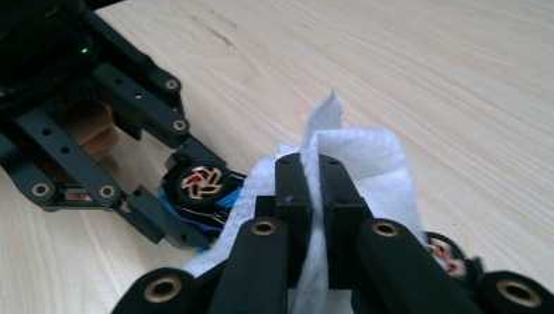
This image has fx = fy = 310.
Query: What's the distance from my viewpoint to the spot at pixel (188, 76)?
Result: 28.7 cm, roughly.
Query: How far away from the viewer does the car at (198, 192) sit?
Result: 14.4 cm or so.
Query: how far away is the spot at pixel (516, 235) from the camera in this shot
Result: Its depth is about 17.0 cm.
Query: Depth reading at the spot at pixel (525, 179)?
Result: Estimated at 19.3 cm.
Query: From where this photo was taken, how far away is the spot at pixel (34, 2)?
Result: It's 11.8 cm away.
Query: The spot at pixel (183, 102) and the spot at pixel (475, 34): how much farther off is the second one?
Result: Estimated 4.0 cm.
